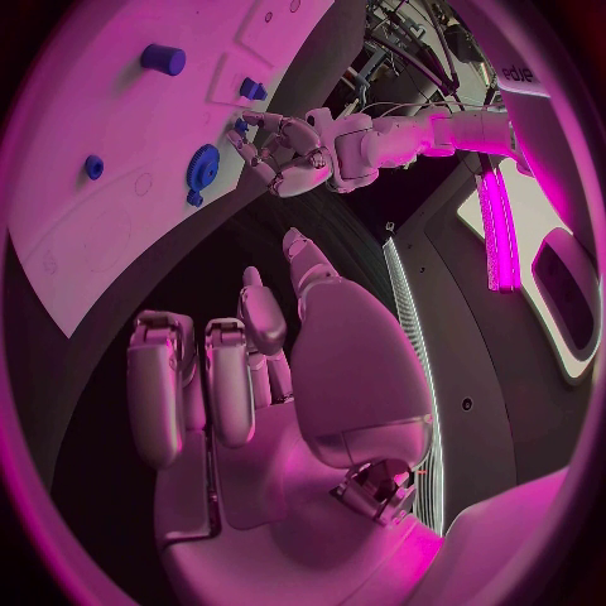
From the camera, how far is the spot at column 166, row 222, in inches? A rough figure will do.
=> It's roughly 8 in from the lens.
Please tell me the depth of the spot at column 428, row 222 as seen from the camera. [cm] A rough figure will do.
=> Depth: 203 cm.
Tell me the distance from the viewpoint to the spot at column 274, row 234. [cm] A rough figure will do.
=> 95 cm.
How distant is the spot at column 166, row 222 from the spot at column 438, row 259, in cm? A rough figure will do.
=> Close to 244 cm.
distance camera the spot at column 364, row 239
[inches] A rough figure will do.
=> That's 94 in.
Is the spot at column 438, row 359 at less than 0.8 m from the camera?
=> No
